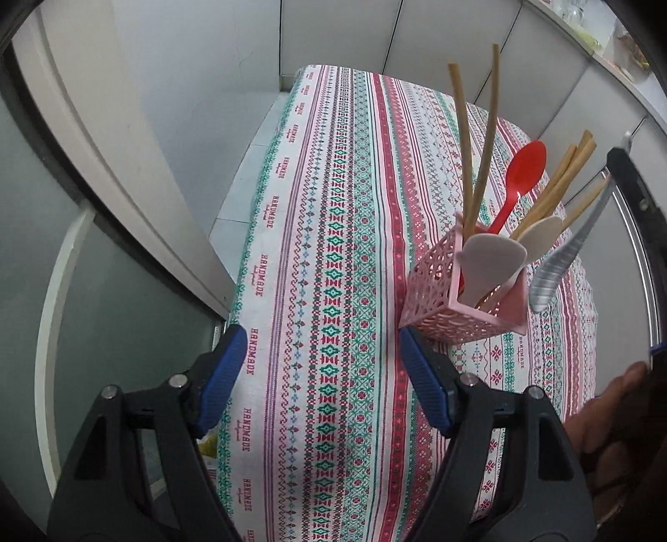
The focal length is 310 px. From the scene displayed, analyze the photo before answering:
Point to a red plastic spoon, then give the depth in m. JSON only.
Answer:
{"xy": [521, 175], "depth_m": 0.131}

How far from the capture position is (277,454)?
0.568 feet

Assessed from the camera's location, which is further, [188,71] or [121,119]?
[188,71]

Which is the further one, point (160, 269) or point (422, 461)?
point (160, 269)

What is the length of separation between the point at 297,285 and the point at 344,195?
12.1cm

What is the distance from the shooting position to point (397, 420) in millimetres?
198

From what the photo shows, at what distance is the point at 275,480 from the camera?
0.164m

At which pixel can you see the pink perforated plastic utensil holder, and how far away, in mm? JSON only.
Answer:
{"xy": [455, 304], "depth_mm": 142}

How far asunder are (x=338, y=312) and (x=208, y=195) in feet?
1.491

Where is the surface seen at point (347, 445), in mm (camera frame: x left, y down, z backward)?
(-23, 159, -185)

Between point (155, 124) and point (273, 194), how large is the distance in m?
0.231

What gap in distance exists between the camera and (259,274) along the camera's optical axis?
0.784ft

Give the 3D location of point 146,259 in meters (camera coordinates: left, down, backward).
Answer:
(0.171, -0.004, -0.212)

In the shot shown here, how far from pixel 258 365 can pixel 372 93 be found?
1.560ft

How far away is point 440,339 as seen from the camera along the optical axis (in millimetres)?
220

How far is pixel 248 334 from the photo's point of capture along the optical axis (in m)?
0.214

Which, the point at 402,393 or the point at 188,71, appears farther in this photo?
the point at 188,71

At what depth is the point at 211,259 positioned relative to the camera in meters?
0.338

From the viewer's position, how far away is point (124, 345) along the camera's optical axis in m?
0.186
